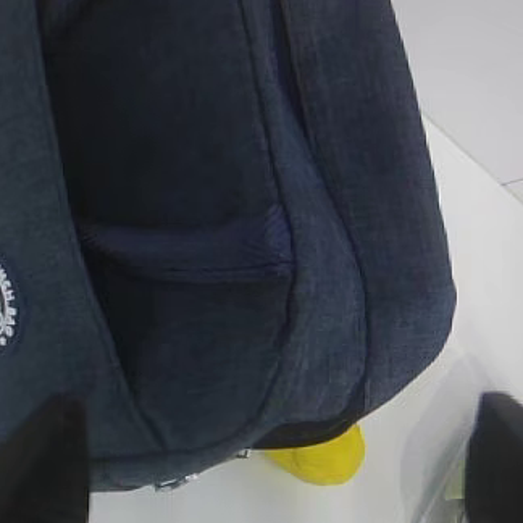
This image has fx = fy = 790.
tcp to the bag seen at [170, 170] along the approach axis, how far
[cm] 12.3 centimeters
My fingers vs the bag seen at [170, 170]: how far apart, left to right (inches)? left: 1.2 inches
